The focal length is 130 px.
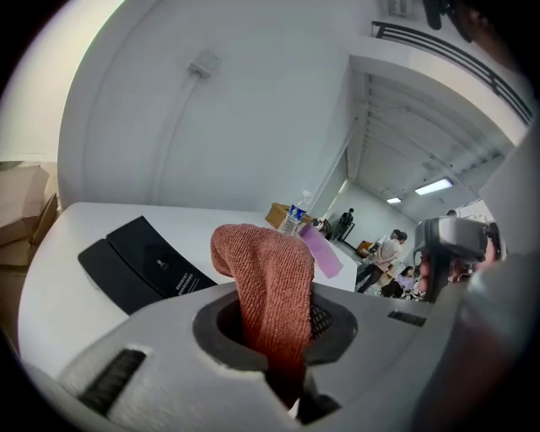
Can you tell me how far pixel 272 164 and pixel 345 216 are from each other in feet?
13.988

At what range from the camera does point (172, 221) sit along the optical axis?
32.1 centimetres

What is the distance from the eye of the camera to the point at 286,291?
0.073 meters

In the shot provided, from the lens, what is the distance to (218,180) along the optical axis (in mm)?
567

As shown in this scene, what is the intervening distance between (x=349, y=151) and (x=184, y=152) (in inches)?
124.67

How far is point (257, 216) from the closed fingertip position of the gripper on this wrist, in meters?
0.546

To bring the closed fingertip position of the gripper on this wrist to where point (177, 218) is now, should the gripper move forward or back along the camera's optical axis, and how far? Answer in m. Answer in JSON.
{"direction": "forward", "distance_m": 0.233}

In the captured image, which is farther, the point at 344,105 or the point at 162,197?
the point at 344,105

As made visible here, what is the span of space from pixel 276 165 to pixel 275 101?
385mm

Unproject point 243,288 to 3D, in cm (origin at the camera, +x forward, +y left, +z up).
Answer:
(7.6, 1.8, -4.8)

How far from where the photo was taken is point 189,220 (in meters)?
0.365

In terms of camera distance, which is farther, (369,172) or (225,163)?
(369,172)

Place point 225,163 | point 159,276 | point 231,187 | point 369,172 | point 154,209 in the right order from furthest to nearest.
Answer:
point 369,172, point 231,187, point 225,163, point 154,209, point 159,276

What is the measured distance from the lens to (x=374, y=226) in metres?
3.845

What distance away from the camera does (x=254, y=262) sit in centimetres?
8.5

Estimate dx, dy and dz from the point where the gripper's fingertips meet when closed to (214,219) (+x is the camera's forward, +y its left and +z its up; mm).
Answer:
(332, 211, 37)

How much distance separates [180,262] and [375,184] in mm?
5008

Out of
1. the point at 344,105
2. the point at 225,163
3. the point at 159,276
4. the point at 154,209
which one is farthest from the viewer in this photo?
the point at 344,105

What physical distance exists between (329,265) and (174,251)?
0.496m

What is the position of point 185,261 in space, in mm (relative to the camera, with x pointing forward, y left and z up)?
(174, 135, -73)

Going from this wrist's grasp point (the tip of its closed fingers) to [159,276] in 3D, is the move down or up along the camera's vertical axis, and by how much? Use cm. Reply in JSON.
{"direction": "down", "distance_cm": 2.7}

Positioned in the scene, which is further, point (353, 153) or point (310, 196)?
point (353, 153)

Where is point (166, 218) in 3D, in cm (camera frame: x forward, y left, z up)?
(31.8, 30.9, -0.9)

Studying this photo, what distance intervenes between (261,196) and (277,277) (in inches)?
32.62

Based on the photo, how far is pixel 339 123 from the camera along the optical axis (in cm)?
114.6

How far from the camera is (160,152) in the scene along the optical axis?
12.86 inches

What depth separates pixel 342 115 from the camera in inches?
43.03
